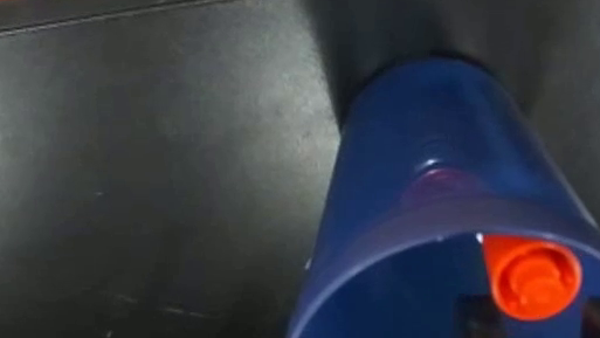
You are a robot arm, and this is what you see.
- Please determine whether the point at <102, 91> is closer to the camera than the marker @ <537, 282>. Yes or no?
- No.
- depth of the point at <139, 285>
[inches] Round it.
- The point at <139, 285> sits about 13 inches away.
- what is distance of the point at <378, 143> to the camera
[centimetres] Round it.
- Its depth is about 23 centimetres.
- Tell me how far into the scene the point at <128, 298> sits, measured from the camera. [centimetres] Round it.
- About 33 centimetres from the camera.
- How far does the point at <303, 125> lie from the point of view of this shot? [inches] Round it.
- Close to 11 inches.
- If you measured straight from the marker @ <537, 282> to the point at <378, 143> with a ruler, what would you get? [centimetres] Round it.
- My estimate is 6 centimetres.
